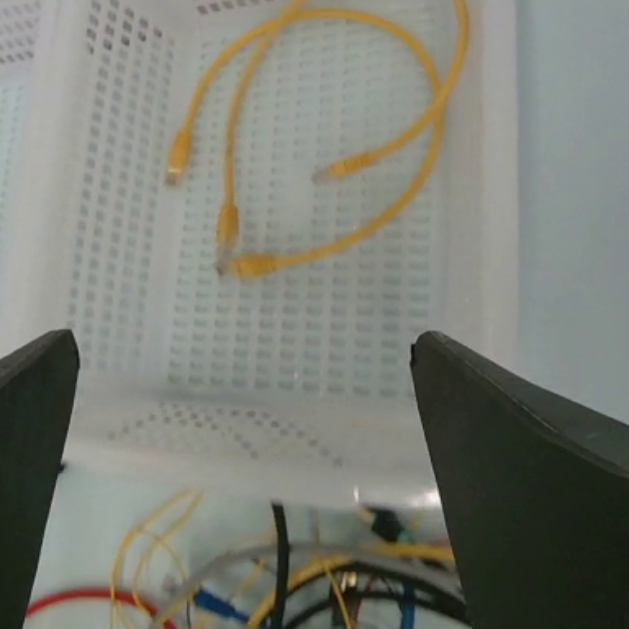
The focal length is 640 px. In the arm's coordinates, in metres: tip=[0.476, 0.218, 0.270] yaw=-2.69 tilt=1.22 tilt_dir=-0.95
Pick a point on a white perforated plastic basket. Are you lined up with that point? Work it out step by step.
White perforated plastic basket: pixel (267, 385)
Spot straight below the gripper: (427, 419)
Gap right in the image ~ -0.096 m
Gap up in the image ~ 0.023 m
Image right, in the arm's axes = (cos(yaw), sin(yaw)) = (cos(-2.69), sin(-2.69)) = (-0.900, -0.436)
Image up, in the arm's axes = (-sin(yaw), cos(yaw)) = (0.436, -0.900)
Move = gap right * image right + gap up * image up = -0.096 * (-0.900, -0.436) + 0.023 * (0.436, -0.900) = (0.096, 0.021) m
Goal = tip + move = (0.476, 0.218) + (0.096, 0.021) = (0.572, 0.239) m
Distance to move = sqrt(0.096**2 + 0.021**2) = 0.098 m
Lined up (within 0.02 m)? 0.098 >= 0.02, so no
